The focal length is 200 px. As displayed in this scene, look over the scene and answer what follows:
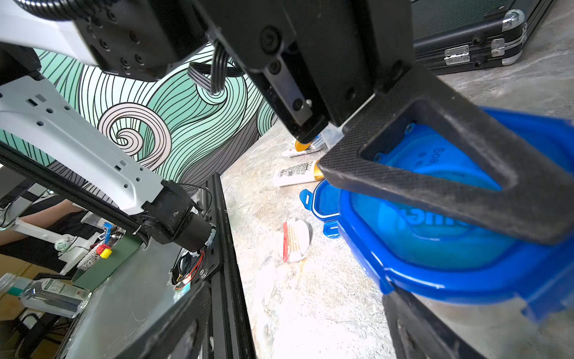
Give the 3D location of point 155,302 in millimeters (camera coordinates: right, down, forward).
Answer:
(-282, 239, 413)

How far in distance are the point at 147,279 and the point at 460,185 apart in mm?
635

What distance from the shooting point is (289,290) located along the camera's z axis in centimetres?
26.1

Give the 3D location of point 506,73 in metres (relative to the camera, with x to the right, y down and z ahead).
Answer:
(0.302, -0.137, 0.283)

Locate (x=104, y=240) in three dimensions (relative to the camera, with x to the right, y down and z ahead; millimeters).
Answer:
(-620, 193, 663)

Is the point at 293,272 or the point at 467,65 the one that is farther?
the point at 467,65

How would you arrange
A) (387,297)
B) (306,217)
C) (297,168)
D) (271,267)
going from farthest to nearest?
(297,168) > (306,217) > (271,267) > (387,297)

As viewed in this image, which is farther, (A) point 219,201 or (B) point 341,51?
(A) point 219,201

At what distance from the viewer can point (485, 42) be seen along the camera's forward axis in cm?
27.8

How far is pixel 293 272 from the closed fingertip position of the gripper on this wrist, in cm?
19.2

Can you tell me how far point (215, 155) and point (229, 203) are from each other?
257 mm

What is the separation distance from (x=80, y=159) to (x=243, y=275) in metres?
0.277

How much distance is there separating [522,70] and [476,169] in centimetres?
34.0

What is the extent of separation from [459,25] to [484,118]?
1.165ft

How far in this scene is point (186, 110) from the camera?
61.5cm

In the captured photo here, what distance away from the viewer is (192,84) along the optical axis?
0.597 meters

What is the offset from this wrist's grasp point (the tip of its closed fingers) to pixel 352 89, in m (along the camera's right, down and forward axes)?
(0.029, -0.091, 0.004)

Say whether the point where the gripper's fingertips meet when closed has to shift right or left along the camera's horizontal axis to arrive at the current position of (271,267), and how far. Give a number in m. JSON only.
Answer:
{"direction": "left", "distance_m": 0.032}

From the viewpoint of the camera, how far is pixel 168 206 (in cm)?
36.2

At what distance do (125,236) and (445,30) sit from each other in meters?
0.923

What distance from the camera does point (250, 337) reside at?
0.258m

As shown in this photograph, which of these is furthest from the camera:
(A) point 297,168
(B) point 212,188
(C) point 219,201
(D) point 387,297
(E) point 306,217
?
(B) point 212,188

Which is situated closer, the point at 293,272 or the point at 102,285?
the point at 293,272

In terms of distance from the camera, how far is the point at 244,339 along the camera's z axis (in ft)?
0.850

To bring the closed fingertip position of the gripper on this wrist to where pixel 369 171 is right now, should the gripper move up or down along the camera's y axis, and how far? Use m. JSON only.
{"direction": "up", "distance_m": 0.053}

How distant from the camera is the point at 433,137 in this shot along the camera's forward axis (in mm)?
92

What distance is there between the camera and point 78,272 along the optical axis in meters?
0.637
